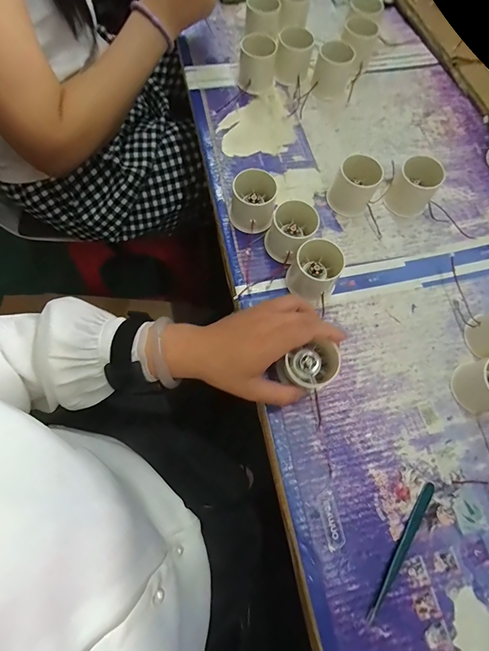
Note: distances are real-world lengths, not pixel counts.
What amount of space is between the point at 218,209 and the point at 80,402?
0.28m

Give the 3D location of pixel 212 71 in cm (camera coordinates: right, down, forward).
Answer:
(-4.8, -38.7, 51.3)

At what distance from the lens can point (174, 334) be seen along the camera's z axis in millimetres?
320

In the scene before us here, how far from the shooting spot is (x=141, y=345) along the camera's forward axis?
0.31 meters

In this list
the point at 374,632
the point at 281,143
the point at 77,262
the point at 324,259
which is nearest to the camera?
the point at 374,632

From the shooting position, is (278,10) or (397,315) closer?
(397,315)

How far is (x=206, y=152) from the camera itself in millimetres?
455

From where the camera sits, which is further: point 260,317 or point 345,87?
point 345,87

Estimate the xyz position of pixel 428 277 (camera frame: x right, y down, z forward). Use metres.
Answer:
(0.221, -0.058, 0.403)

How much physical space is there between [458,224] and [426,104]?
22.8 cm

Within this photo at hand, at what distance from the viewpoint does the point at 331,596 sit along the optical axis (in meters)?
0.29

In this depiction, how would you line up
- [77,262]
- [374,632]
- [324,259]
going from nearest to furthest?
[374,632] → [324,259] → [77,262]

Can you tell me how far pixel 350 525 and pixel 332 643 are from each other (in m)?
0.09

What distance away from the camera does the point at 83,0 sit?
17.11 inches

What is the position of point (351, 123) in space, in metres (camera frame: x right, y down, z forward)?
(0.156, -0.294, 0.490)

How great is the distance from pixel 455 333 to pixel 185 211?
0.50 m

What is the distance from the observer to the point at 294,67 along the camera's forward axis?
0.49 m

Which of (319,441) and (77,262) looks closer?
(319,441)

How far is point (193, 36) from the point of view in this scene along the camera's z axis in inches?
20.86

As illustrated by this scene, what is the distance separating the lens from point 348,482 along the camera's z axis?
0.32 m

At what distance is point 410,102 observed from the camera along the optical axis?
516 millimetres

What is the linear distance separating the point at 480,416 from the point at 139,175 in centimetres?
57.9

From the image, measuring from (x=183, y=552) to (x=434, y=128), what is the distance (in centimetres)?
63.5
